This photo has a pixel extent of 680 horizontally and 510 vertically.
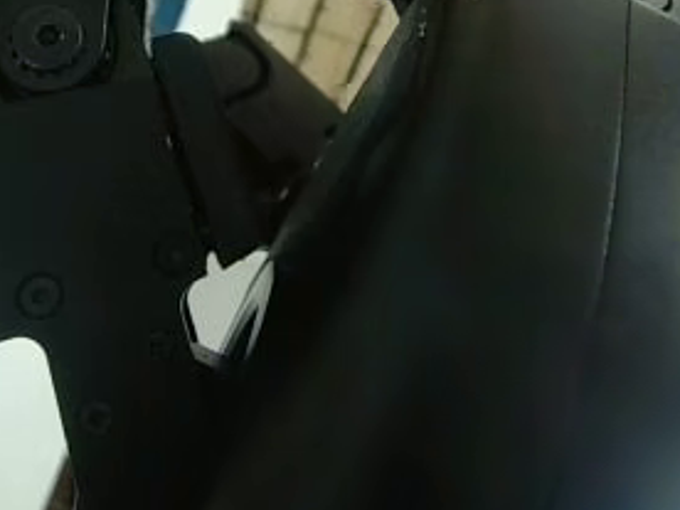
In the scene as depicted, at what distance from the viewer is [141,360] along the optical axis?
0.075 meters

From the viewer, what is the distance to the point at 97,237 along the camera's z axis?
0.074 metres

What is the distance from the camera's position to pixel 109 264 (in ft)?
0.244

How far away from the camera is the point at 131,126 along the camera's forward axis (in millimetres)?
75

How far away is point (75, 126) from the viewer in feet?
0.240

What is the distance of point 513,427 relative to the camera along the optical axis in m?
0.059

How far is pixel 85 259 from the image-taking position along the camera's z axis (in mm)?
74

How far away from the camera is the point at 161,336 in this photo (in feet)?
0.247
